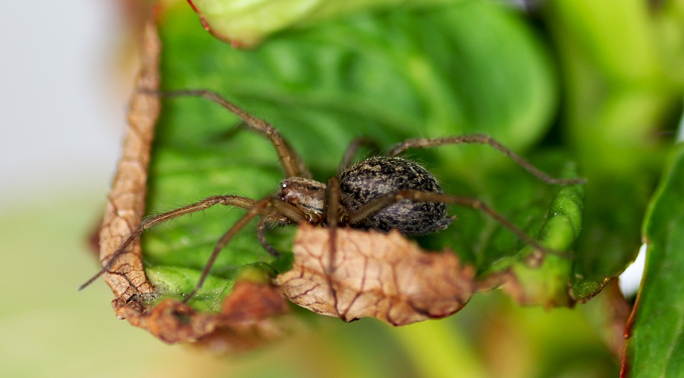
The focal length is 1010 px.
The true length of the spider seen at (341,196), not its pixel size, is 3 centimetres.
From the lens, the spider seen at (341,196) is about 6 centimetres away.
